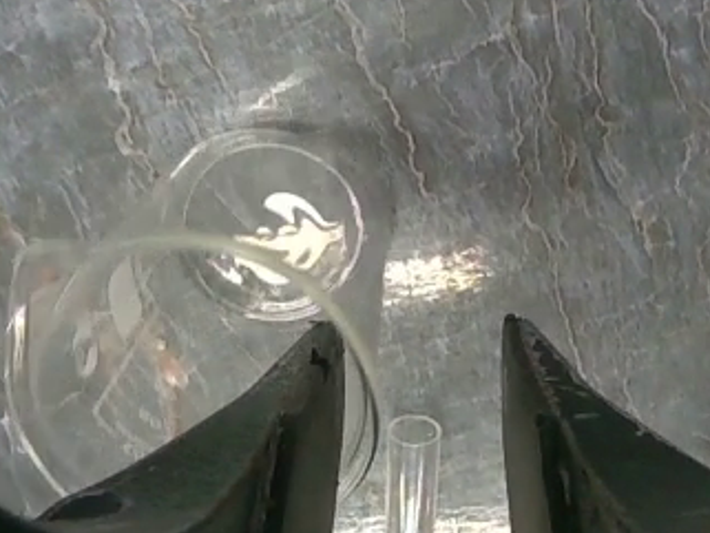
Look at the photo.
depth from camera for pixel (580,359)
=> about 20.3 centimeters
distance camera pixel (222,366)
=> about 21.5 centimeters
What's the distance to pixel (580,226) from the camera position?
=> about 19.0 centimeters
